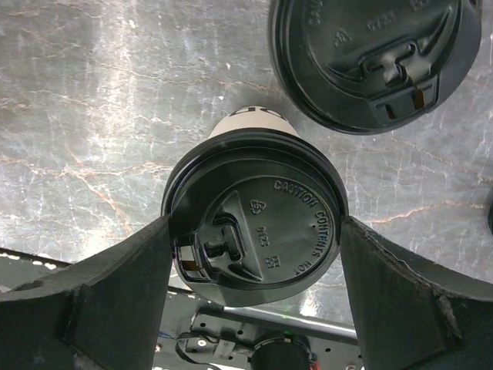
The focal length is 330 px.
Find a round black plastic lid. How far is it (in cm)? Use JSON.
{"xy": [373, 58], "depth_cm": 13.7}
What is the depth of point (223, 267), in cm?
15.3
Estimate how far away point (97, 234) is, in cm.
30.4
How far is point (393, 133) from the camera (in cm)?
27.3
